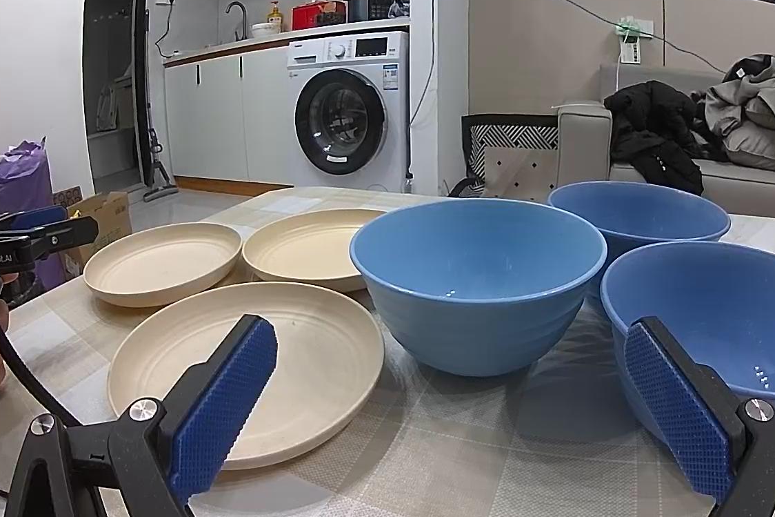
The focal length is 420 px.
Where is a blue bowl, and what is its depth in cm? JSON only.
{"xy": [478, 284], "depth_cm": 37.3}
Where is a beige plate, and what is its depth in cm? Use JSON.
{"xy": [329, 339], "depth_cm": 29.8}
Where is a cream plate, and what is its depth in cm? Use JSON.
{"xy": [306, 246], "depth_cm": 51.0}
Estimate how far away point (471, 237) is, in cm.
38.7
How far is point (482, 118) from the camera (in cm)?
265.3
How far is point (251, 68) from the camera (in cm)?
246.6
